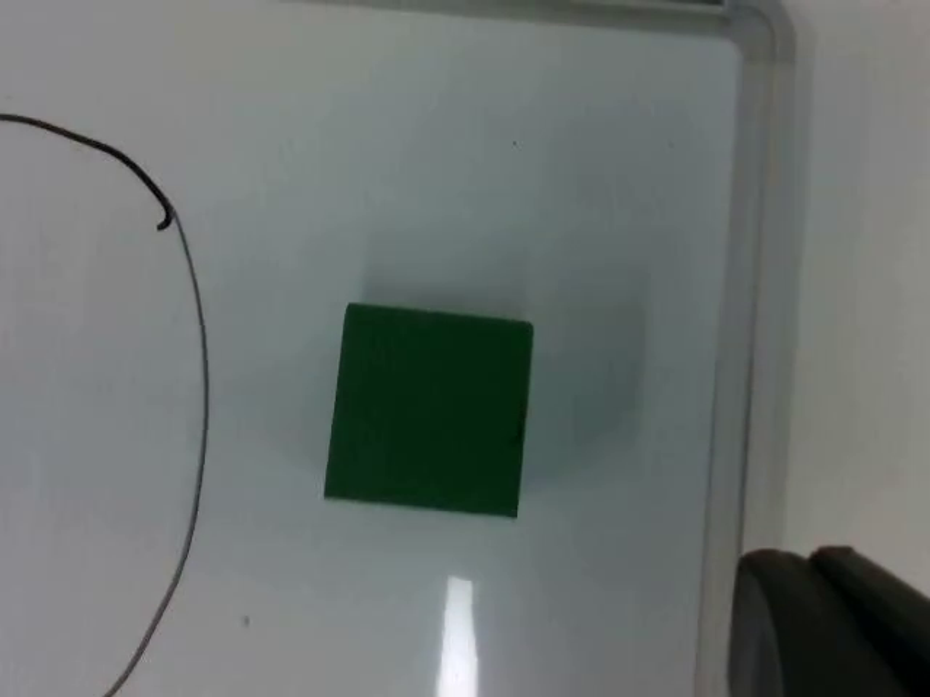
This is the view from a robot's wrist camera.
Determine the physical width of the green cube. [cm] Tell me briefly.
A grasp on the green cube requires a jaw opening of about 4.8 cm.
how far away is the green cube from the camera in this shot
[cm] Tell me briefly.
The green cube is at a depth of 22.3 cm.
